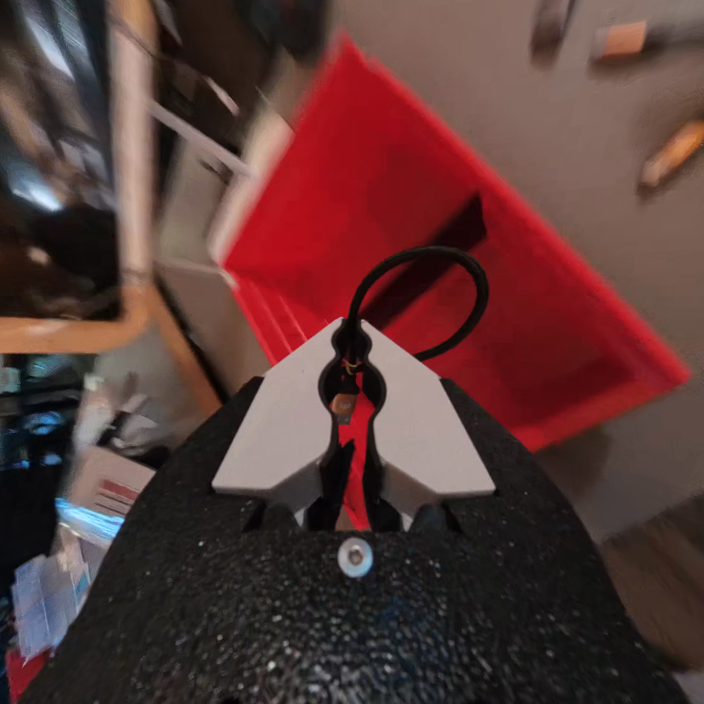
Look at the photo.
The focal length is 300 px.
Q1. How far away does the point at (43, 173) sit from the point where this was shot?
A1. 239 mm

Q2. how far is it the point at (542, 167) to the red bin @ (418, 183)
A2. 101 mm

Q3. depth check: the red bin @ (418, 183) beyond the point at (626, 362)? Answer yes or no.
A3. Yes

